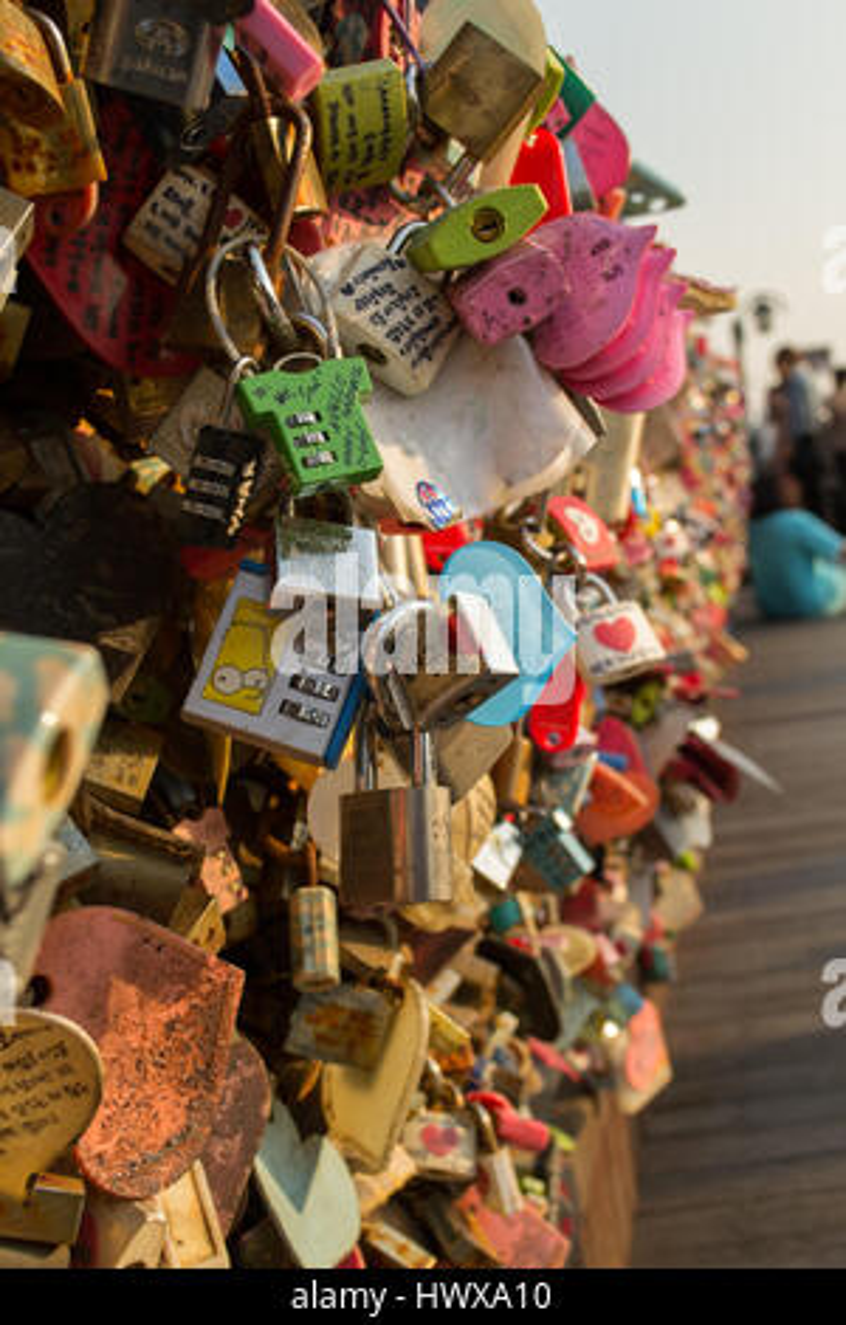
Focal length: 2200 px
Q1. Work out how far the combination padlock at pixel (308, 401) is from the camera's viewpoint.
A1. The combination padlock at pixel (308, 401) sits about 62.5 cm away.

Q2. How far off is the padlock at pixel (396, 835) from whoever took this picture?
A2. Somewhere near 63.2 cm.

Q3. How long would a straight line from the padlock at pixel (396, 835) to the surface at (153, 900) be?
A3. roughly 9.4 cm

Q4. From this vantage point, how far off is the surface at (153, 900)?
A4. Looks like 68.2 cm.

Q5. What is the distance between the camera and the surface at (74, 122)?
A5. I'd estimate 62.0 cm.

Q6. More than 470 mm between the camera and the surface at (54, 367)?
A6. Yes.

